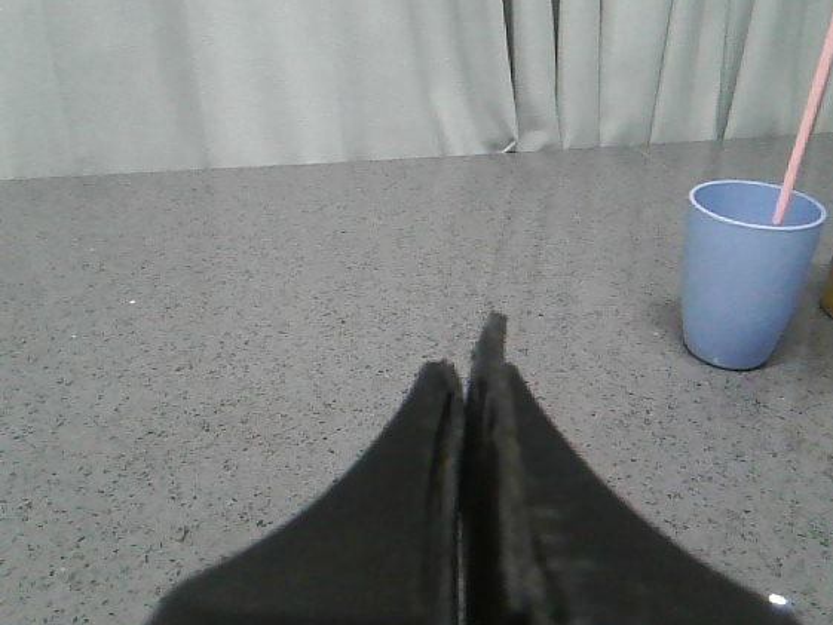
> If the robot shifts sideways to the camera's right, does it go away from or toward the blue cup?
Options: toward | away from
toward
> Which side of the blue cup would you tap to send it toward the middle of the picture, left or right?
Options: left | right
right
